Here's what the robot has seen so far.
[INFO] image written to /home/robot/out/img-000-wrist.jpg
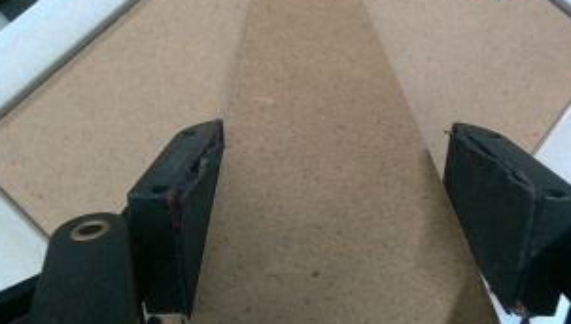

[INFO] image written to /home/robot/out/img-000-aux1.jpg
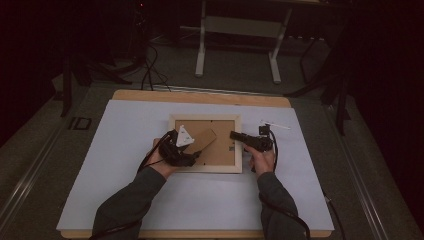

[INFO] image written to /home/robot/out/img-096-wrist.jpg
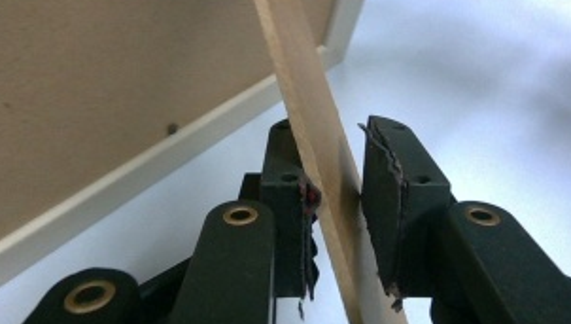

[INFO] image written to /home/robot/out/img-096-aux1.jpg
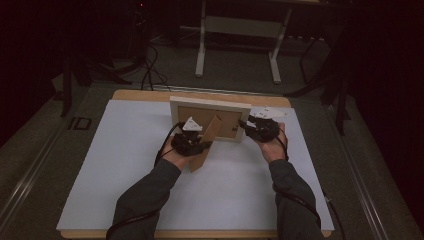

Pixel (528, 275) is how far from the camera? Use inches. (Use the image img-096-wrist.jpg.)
2.3

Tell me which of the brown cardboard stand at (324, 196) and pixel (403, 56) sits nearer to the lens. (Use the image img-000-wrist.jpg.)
brown cardboard stand at (324, 196)

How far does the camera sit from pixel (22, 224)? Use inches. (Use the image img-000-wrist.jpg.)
5.4

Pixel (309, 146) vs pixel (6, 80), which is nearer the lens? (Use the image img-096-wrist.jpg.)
pixel (309, 146)

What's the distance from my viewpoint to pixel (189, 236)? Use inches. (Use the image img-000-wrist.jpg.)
3.0

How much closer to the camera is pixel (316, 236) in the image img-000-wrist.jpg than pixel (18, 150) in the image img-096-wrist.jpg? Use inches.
2.1

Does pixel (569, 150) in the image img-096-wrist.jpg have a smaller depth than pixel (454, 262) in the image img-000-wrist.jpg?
no

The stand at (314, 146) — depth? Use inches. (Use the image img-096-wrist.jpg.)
3.3

